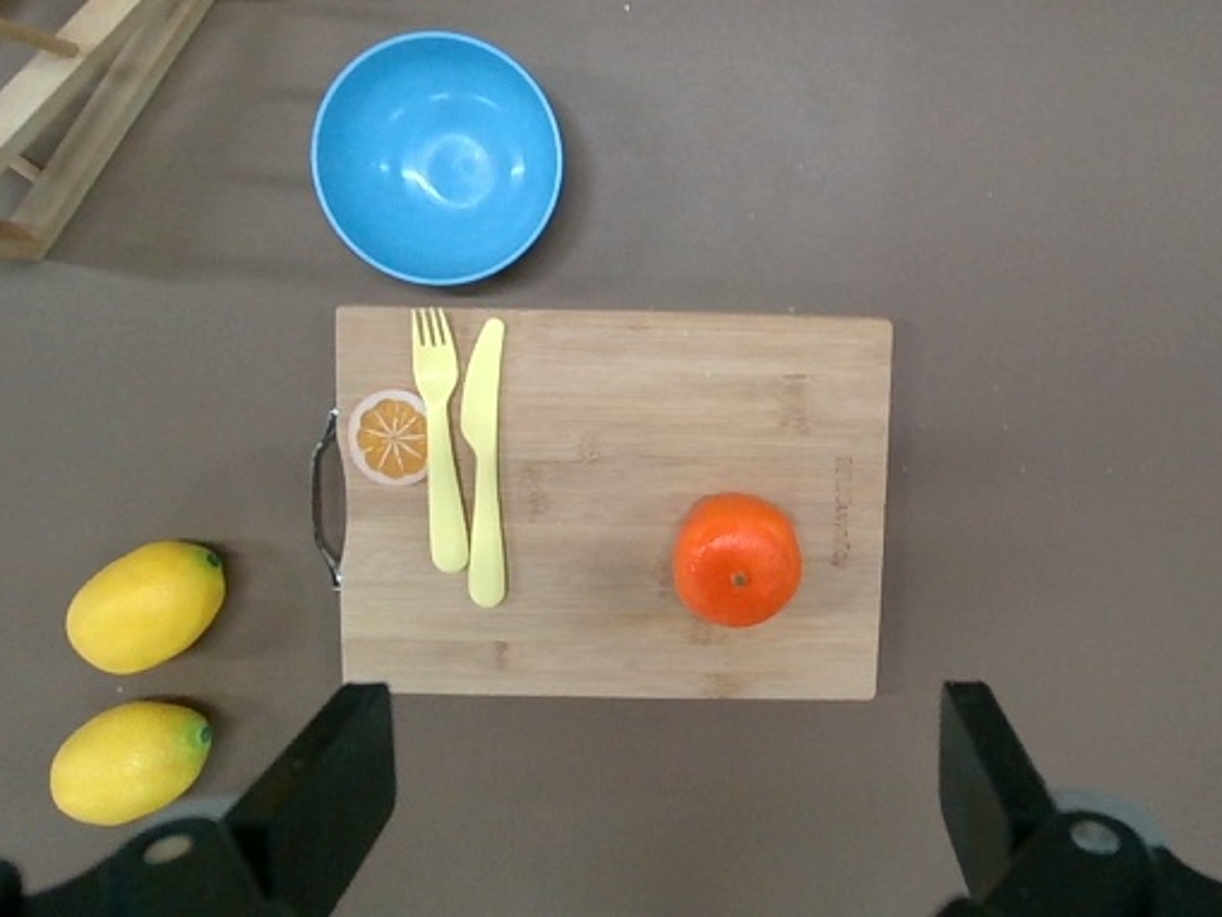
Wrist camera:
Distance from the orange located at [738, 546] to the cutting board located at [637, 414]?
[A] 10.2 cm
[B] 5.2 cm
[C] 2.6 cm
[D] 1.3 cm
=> A
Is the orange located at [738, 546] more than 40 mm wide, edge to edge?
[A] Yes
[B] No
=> A
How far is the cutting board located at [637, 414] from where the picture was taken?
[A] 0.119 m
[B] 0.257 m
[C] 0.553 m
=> C
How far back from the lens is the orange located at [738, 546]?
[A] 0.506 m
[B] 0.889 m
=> A
